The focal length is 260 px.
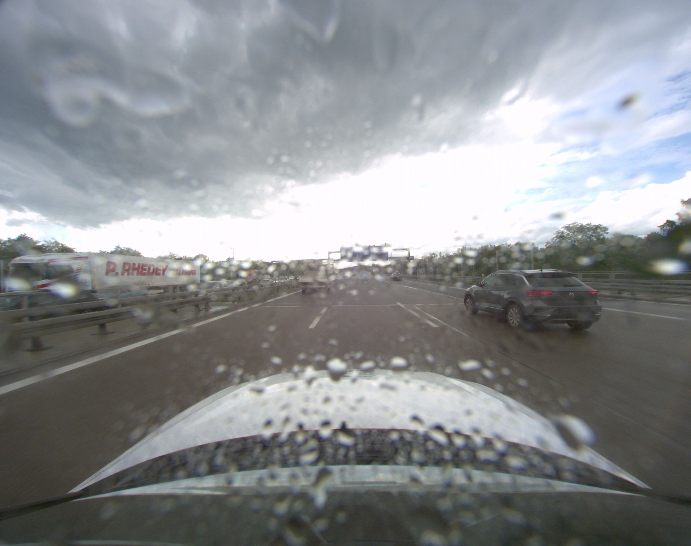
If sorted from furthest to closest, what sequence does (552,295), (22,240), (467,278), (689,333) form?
1. (22,240)
2. (467,278)
3. (689,333)
4. (552,295)

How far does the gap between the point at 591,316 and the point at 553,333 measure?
0.77 meters

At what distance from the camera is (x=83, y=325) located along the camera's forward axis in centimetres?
578

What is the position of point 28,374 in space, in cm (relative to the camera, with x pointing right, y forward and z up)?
(-504, 406, -160)

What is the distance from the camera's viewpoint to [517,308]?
21.3ft

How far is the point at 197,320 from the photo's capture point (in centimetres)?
848

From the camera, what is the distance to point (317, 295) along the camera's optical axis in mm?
17967

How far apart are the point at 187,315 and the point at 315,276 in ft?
30.7

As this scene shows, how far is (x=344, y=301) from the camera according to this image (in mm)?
13657

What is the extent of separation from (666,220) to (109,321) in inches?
2507

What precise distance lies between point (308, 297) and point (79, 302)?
10946mm

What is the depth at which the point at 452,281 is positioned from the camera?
4061 centimetres

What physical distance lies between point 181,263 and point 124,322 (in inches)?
991

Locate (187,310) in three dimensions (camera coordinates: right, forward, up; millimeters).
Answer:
(-6545, 10399, -1554)

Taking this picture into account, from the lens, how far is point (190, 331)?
7.00 m

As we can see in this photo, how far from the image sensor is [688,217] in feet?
119

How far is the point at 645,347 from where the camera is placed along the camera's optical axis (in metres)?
4.88

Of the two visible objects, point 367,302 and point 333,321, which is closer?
point 333,321

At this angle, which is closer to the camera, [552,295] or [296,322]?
[552,295]

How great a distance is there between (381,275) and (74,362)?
7071 cm

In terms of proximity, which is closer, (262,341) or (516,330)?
(262,341)

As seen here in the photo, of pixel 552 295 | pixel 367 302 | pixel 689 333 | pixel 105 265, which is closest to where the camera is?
pixel 552 295

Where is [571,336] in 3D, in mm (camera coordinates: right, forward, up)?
(4841, 5648, -1408)
